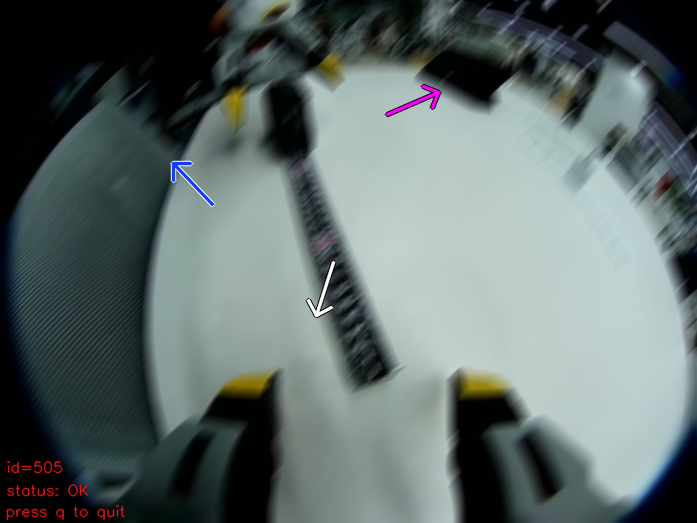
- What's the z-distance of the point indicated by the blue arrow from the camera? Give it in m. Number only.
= 0.264
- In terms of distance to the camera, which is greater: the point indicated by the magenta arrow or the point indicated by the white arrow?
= point indicated by the magenta arrow
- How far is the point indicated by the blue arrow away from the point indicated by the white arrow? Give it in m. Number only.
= 0.362
